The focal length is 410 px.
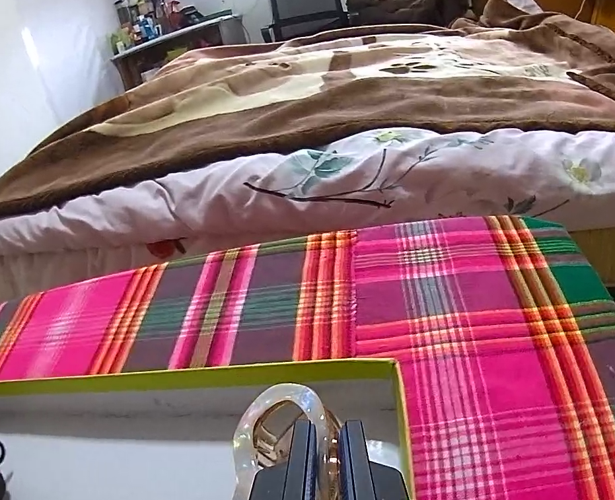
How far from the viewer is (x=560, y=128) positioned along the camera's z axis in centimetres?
55.1

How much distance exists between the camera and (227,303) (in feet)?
0.84

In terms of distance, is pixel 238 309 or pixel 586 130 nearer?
pixel 238 309

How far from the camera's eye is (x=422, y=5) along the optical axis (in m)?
1.90

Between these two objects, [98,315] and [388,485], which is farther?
[98,315]

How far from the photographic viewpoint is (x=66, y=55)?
1.74 metres

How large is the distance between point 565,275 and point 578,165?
365 millimetres

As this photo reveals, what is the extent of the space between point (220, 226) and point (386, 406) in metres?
0.43

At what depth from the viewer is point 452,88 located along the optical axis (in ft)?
2.45

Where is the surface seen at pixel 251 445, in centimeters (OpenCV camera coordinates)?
(-2.0, 6.6, 12.6)

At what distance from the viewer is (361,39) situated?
58.86 inches

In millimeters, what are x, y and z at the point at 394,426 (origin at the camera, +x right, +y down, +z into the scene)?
(37, 74, 158)

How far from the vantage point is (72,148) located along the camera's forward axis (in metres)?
0.76

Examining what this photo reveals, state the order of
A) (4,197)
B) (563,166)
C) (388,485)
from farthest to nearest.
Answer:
1. (4,197)
2. (563,166)
3. (388,485)

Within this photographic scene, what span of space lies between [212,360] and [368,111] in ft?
1.83

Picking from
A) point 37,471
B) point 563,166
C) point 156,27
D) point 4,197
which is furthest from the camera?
point 156,27

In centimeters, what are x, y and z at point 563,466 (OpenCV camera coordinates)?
(10.9, 8.6, 12.7)

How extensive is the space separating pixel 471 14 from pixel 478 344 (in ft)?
8.01

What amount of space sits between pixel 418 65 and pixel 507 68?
0.775 feet

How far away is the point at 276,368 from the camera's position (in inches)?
6.41

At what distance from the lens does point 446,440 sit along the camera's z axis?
0.15 m

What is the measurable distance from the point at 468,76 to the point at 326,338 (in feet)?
2.63
